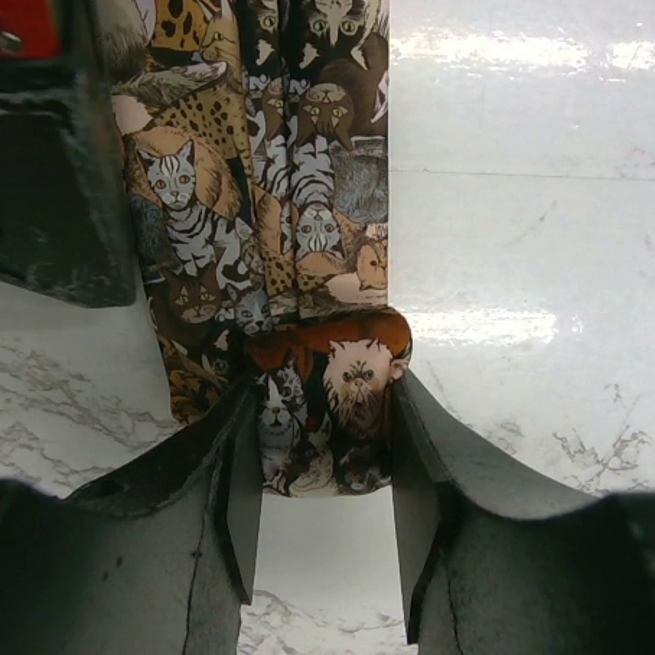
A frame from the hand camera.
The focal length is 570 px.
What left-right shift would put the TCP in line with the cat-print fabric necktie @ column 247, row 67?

1.8 cm left.

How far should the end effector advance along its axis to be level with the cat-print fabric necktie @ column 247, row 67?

4.5 cm.

